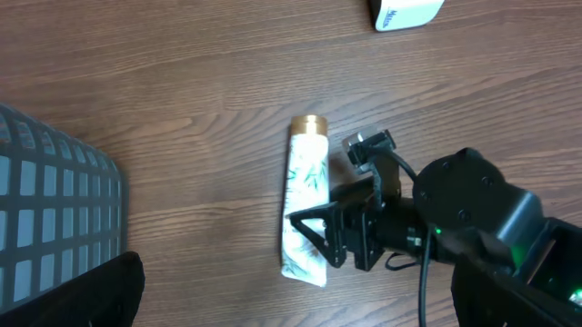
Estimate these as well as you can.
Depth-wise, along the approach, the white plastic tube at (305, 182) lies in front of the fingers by 24.5 centimetres.
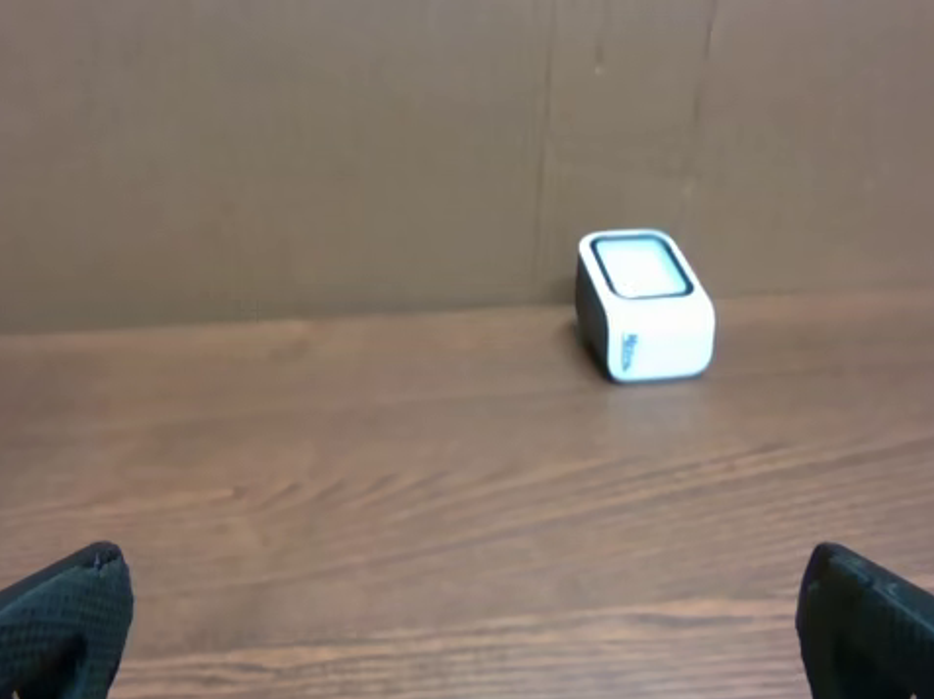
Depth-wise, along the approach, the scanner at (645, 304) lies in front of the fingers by 39.7 centimetres.
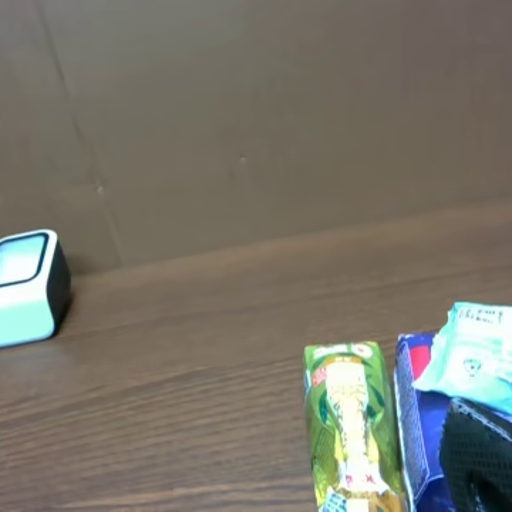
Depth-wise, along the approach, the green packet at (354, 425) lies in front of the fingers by 12.8 centimetres.
